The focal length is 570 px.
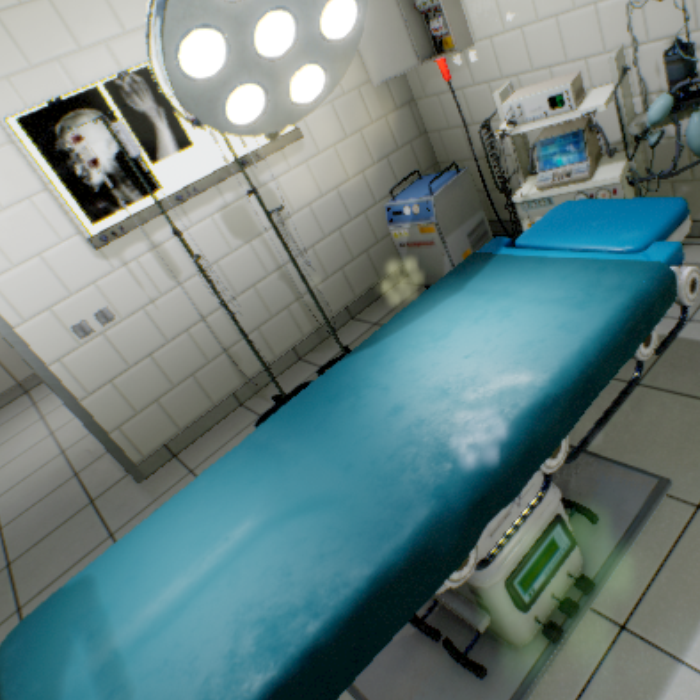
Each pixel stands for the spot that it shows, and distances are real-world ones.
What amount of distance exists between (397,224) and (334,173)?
0.62 m

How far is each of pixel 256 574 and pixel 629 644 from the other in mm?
1124

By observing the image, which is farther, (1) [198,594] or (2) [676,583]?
(2) [676,583]

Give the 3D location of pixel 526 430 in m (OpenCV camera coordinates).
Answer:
(0.39, 0.18, 1.20)

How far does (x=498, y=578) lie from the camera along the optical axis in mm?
1514

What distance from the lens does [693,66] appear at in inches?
91.8

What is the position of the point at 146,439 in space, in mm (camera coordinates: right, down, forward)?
(-1179, 535, 3634)

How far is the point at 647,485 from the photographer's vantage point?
1.88m

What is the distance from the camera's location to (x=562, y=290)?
5.13 feet

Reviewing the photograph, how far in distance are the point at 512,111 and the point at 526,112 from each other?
0.23 ft

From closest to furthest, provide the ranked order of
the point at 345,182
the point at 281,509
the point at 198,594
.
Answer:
the point at 198,594, the point at 281,509, the point at 345,182

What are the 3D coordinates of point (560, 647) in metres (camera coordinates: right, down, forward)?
(0.63, 0.88, 1.62)

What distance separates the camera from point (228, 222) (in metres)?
3.66

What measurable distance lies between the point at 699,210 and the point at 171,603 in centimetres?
320

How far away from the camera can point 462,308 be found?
174cm

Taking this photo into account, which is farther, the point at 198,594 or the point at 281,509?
the point at 281,509

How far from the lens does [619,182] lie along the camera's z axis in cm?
256

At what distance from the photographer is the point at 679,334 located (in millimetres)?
2477

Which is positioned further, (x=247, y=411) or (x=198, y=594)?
(x=247, y=411)

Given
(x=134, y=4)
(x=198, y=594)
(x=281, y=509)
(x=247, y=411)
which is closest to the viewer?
(x=198, y=594)

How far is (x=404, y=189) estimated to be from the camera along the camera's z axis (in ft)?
12.7

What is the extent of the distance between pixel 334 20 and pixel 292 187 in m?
2.27

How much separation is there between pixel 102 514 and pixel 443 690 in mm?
2510
